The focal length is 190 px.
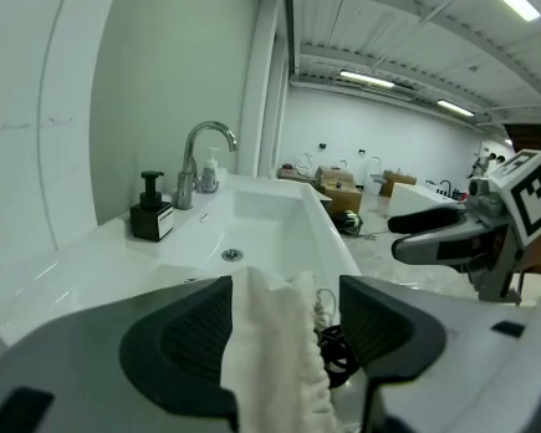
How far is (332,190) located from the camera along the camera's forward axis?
2.589 m

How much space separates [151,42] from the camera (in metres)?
0.402

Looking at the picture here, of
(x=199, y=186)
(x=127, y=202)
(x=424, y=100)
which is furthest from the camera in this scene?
(x=424, y=100)

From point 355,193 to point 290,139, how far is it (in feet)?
9.124

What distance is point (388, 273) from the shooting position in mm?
1620

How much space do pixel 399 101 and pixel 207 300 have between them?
575.2 cm

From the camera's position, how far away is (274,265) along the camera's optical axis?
1.962 feet

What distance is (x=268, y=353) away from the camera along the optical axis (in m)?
0.139

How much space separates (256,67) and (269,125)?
3.914 ft

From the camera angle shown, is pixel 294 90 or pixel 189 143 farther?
pixel 294 90

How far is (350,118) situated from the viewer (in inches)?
164.30

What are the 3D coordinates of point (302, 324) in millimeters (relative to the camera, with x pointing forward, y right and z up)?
(141, 24, -86)

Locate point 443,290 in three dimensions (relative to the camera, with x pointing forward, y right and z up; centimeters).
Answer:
(132.6, 157.5, -76.4)

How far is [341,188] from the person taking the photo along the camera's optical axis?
2.709 m

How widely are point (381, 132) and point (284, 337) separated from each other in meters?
5.439

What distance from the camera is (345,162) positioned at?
181.26 inches

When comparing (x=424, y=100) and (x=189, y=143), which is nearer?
(x=189, y=143)

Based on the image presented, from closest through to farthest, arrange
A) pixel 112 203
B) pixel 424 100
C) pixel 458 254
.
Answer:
pixel 458 254 → pixel 112 203 → pixel 424 100

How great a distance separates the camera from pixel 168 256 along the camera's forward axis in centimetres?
38.9

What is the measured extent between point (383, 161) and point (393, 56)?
8.817 feet

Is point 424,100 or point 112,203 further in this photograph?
point 424,100

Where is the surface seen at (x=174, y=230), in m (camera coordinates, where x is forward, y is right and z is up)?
(0.429, -0.226, -0.038)

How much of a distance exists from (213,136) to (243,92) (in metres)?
0.731
